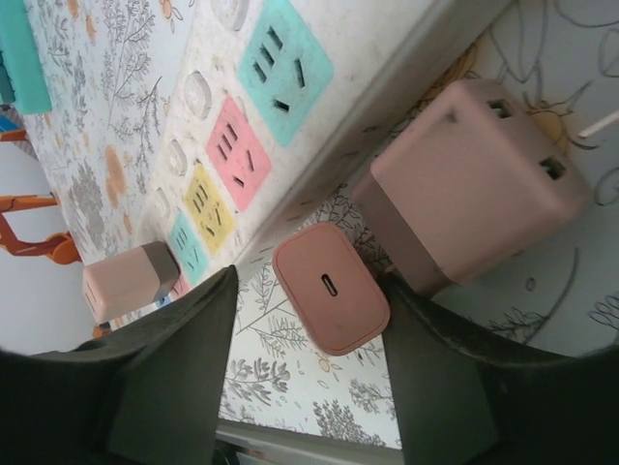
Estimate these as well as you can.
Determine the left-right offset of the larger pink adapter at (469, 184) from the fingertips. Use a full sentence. With respect to the gripper tips, the lateral displacement of the larger pink adapter at (469, 184) is 1.5 inches to the right.
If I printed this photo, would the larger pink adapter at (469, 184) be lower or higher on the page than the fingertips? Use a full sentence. In the photo, the larger pink adapter at (469, 184) appears higher than the fingertips.
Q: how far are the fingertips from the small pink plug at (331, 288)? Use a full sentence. Measured at the fingertips, my distance to the small pink plug at (331, 288) is 1.1 inches.
